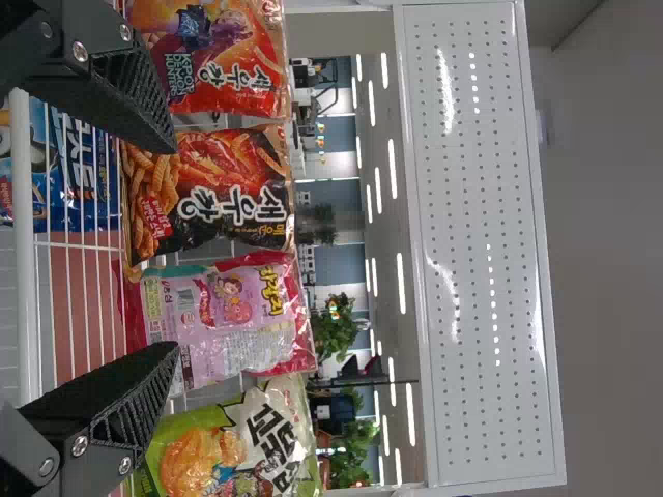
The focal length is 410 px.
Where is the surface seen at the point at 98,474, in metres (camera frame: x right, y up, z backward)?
(-0.055, -0.053, -0.094)

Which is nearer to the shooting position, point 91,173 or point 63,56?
point 63,56

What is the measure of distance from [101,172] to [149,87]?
0.42m

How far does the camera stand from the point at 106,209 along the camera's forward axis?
19.48 inches

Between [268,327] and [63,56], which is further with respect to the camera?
[268,327]

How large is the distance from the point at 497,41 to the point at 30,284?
61.6cm

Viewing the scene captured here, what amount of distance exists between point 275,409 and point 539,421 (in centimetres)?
35.9

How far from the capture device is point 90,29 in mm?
105

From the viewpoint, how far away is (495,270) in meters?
0.55

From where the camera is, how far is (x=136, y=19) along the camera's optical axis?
18.70 inches

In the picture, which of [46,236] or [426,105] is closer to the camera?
[46,236]

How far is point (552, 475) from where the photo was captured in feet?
1.84

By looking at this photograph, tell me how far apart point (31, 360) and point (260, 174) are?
296 mm

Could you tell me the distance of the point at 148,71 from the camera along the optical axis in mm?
131

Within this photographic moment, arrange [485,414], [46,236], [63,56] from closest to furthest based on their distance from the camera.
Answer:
[63,56]
[46,236]
[485,414]

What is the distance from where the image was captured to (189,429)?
46.8 centimetres

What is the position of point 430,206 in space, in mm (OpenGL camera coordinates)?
(128, 54, -556)

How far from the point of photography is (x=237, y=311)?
471mm

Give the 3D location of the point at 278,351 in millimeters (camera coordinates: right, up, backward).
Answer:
(-70, -128, -496)

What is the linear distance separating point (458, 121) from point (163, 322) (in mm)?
454

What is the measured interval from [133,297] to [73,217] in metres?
0.12

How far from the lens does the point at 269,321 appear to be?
0.49m

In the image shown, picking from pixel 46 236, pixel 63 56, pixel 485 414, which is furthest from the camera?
pixel 485 414
